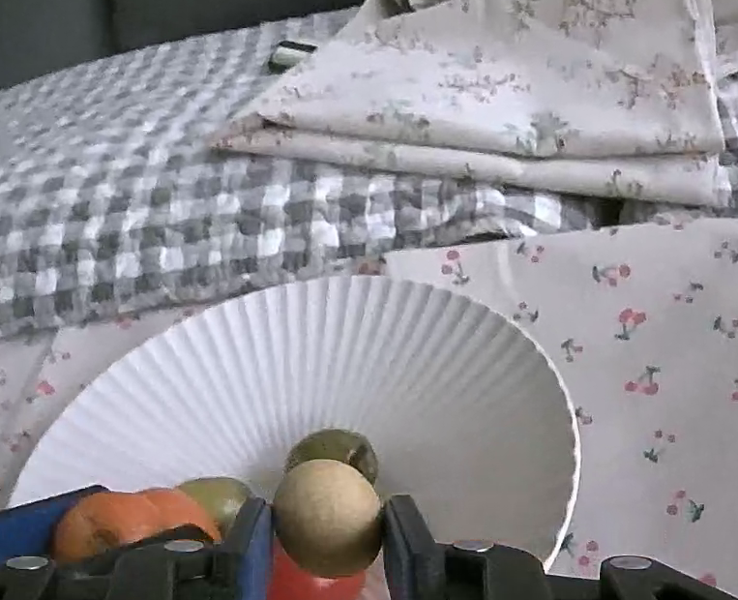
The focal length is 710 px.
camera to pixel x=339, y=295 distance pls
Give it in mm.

approx. 328 millimeters

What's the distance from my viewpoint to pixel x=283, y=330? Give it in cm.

approx. 32.8 centimeters

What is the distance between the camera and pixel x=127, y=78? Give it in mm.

approx. 750 millimeters

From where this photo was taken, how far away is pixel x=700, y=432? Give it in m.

approx. 0.247 meters

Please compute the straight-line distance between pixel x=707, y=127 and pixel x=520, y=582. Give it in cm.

approx. 33.7 centimeters

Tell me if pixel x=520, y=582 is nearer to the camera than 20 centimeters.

yes

